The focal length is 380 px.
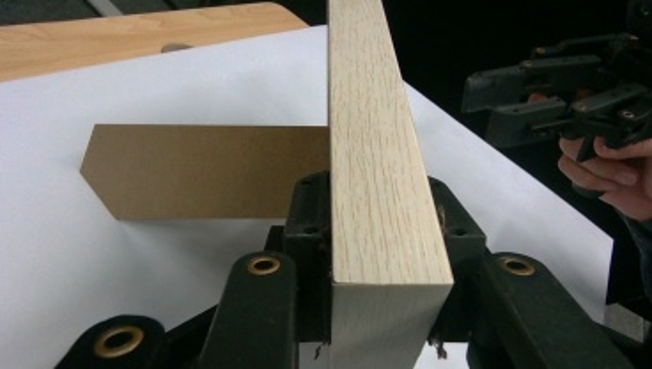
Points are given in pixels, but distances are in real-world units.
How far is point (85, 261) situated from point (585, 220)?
55.3 cm

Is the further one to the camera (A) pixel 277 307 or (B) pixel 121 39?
(B) pixel 121 39

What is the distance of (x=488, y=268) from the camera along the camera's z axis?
0.232ft

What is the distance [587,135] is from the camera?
0.702 ft

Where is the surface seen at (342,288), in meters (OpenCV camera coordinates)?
(0.003, 0.017, 0.064)

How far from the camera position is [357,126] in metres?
0.095

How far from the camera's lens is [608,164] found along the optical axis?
0.853ft

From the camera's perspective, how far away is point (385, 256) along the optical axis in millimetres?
68

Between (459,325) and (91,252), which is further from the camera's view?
(91,252)

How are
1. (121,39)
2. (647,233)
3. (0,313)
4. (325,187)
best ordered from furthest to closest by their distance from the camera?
(121,39)
(647,233)
(0,313)
(325,187)

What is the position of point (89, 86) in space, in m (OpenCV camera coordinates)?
(-0.198, -0.082, 0.322)

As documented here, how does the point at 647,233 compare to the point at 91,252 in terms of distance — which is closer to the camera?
the point at 91,252

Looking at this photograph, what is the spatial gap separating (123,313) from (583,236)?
0.504 m

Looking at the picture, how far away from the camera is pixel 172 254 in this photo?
24.9 cm

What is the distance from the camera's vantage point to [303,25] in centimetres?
60.2

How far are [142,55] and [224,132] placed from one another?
0.220 meters

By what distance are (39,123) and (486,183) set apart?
44.5cm

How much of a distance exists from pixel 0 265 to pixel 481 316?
0.247 meters

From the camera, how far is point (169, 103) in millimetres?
344

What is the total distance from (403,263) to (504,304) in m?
0.017

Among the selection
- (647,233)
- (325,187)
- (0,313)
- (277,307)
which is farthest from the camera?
(647,233)

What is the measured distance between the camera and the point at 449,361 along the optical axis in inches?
10.86

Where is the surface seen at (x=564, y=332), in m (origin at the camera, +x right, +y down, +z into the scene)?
(0.035, 0.022, 0.055)
